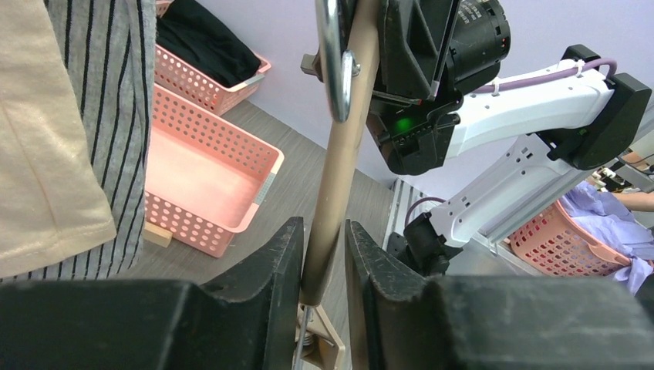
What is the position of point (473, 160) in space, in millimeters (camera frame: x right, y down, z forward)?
(350, -63, 789)

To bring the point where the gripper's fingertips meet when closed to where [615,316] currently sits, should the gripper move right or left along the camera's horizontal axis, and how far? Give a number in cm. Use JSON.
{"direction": "right", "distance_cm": 3.1}

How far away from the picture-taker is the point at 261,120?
0.780 meters

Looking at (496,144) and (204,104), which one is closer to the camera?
(204,104)

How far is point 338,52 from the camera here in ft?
0.349

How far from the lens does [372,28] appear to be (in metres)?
0.123

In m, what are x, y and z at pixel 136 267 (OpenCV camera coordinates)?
(-0.246, 0.103, 0.427)

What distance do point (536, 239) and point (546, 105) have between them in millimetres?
623

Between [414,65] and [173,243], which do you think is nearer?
[414,65]

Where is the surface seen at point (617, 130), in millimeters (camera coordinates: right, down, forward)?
(322, -63, 365)

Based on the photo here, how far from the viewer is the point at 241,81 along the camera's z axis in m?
0.765

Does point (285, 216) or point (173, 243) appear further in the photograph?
point (285, 216)

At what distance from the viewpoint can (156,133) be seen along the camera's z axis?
59.7cm

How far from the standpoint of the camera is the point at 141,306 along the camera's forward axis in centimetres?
3.2

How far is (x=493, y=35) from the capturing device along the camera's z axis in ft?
0.828

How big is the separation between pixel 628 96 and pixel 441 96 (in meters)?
0.212

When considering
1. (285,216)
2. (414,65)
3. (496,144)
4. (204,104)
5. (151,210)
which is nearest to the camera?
(414,65)

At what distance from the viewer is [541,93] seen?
335 mm

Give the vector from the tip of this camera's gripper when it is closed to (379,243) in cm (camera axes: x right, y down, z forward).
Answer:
(10.9, 9.6, 52.9)

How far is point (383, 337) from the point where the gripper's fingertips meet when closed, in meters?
0.096

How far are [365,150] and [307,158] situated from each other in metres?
0.163

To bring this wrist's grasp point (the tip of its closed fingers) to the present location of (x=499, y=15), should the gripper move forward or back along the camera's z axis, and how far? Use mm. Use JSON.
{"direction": "forward", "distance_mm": 100}

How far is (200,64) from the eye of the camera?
701mm

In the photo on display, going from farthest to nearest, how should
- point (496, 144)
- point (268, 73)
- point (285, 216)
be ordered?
point (268, 73) → point (496, 144) → point (285, 216)

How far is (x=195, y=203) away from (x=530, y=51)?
67.8 cm

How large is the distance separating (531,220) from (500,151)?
228 mm

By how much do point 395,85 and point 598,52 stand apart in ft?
2.237
